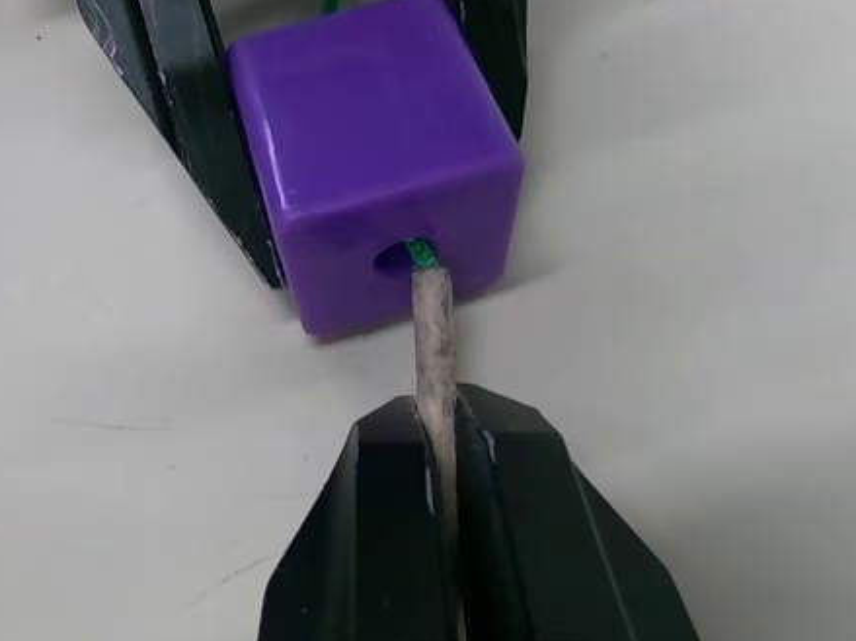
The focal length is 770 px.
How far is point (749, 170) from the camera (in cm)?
11.3
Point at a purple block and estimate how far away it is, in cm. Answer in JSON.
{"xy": [383, 143], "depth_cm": 9.1}
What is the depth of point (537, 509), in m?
0.069
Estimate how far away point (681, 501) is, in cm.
9.5
